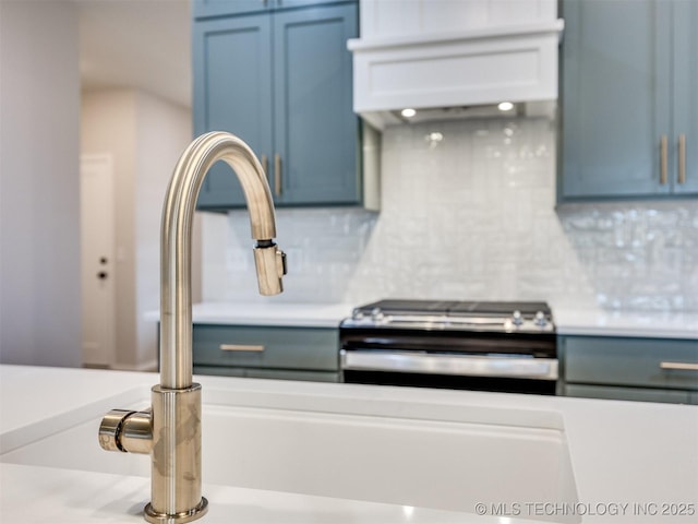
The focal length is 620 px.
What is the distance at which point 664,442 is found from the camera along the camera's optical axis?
2.89 ft

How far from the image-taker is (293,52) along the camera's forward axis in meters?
2.90

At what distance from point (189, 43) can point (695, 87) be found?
3373 mm

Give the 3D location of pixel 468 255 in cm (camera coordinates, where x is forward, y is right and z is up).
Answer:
(306, 59, 3)

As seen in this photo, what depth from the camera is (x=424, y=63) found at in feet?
8.51

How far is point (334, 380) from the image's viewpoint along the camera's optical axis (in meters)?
2.58

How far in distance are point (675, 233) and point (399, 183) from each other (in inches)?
51.2

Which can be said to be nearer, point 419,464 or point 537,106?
point 419,464

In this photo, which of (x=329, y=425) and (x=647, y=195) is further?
(x=647, y=195)

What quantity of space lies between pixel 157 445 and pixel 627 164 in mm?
2396

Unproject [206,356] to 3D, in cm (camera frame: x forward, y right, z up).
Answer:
(276, -63, -42)

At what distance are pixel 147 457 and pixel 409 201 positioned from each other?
88.2 inches

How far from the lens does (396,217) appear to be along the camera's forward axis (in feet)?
10.4

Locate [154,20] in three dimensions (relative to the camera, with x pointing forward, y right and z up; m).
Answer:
(4.09, -1.29, 1.60)

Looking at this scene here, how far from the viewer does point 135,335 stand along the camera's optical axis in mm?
5543

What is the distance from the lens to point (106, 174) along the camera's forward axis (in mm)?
5664

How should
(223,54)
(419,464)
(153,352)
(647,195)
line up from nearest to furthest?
(419,464)
(647,195)
(223,54)
(153,352)

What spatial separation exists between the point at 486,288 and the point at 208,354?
136 cm

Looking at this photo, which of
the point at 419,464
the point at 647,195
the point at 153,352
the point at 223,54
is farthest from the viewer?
the point at 153,352

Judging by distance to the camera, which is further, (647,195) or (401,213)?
(401,213)

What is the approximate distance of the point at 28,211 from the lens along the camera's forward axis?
3.47 metres

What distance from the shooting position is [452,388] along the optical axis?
2439 mm

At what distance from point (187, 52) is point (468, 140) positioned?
8.64 feet
